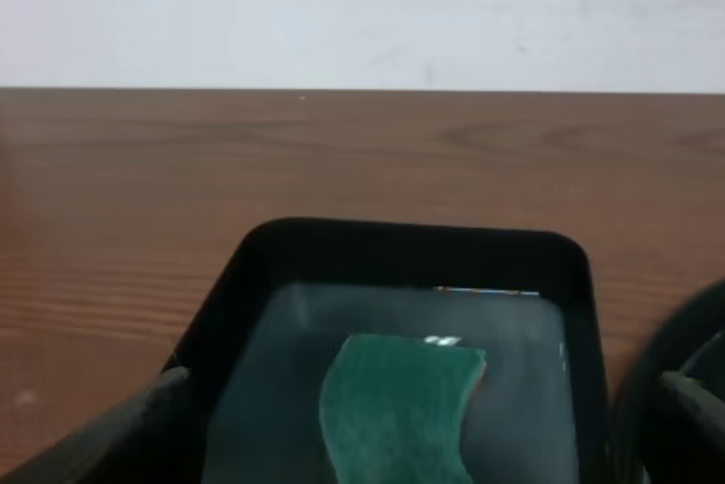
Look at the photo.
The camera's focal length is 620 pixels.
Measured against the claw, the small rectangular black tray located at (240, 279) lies left.
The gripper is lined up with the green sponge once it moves 0.008 m to the left and 0.123 m down.
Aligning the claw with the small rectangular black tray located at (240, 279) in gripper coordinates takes 0.098 m to the left and 0.118 m down.
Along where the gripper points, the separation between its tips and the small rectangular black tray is 0.202 m.
